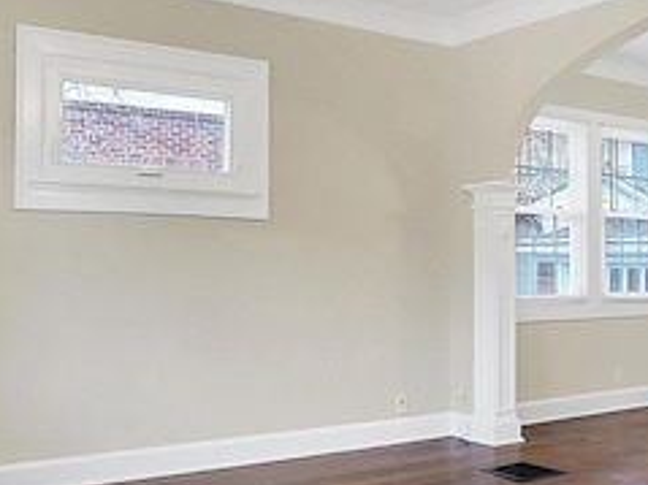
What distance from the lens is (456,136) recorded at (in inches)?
220

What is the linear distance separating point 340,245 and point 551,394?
2173mm

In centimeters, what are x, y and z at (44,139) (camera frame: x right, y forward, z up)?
(-134, 441, 50)

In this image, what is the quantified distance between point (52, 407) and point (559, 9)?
3.48m

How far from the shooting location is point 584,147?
649 cm

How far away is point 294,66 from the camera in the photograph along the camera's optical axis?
513 cm

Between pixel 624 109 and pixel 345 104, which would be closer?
pixel 345 104

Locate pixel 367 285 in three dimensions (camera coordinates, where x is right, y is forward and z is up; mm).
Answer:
(290, 5324, -273)

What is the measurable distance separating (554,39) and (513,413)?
2331 millimetres

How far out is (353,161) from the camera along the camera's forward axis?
5.32 metres

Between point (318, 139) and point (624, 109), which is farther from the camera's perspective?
point (624, 109)

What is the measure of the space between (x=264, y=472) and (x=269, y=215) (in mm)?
1444

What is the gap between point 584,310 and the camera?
6390 millimetres

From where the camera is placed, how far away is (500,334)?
5.29m

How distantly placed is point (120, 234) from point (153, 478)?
4.21ft

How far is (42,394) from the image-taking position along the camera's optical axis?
435cm

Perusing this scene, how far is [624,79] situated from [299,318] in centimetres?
351

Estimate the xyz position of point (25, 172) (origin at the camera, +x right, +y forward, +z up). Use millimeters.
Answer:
(-1416, 4356, 337)

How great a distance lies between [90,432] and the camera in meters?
4.47

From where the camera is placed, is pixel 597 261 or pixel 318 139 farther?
pixel 597 261

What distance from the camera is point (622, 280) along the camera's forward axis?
6750 millimetres
